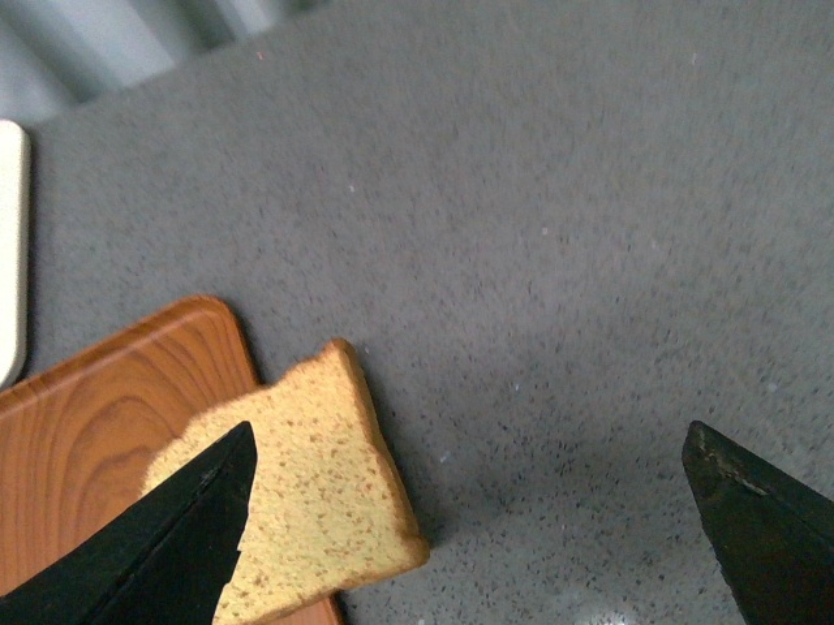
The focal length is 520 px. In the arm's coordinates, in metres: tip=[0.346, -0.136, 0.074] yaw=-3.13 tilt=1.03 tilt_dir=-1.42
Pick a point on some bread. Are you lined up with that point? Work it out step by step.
Bread: pixel (331, 526)
Spot straight below the gripper: (511, 532)
Error right in the picture ~ -0.079 m
Error up in the picture ~ 0.000 m
Picture right, in the arm's axes = (cos(yaw), sin(yaw)) = (cos(-3.13), sin(-3.13)) = (-1.000, -0.012)
Picture up, in the arm's axes = (-sin(yaw), cos(yaw)) = (0.012, -1.000)
Move = error right * picture right + error up * picture up = -0.079 * (-1.000, -0.012) + 0.000 * (0.012, -1.000) = (0.079, 0.001) m
New position = tip + move = (0.346, -0.136) + (0.079, 0.001) = (0.425, -0.135) m
Distance to move = sqrt(0.079**2 + 0.001**2) = 0.079 m
Lined up (within 0.02 m)? 0.079 >= 0.02, so no
